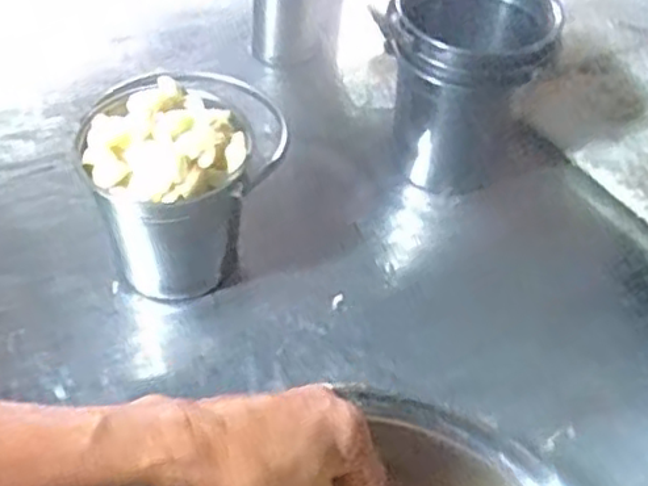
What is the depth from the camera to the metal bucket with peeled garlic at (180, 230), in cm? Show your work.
Opposite edges: (178, 73), (178, 303)
True size parallel to the image plane ≈ 19.2 cm
Apparent size = 303 − 73 = 230 px
Focal length ≈ 810 px
Depth = focal length × true size ÷ apparent size = 810 × 19.2 ÷ 230 = 67.6 cm
